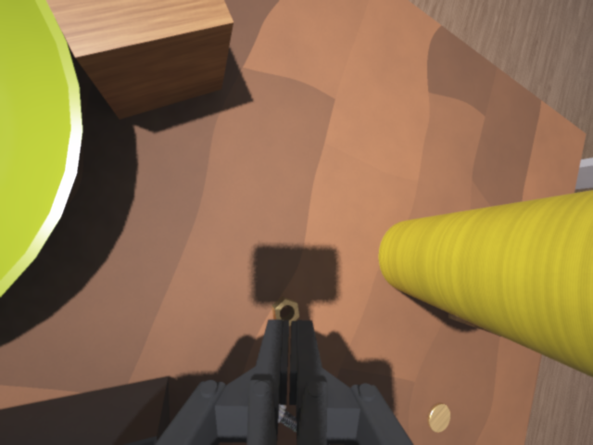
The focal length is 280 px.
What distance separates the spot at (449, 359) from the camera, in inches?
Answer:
7.7 in
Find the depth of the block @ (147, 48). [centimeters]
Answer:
9.3 cm
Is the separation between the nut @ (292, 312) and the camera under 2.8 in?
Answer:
No
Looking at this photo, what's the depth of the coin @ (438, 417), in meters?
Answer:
0.189 m
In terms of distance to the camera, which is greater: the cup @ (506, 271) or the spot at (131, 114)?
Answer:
The spot at (131, 114)
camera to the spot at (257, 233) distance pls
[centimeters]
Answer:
15.2 cm
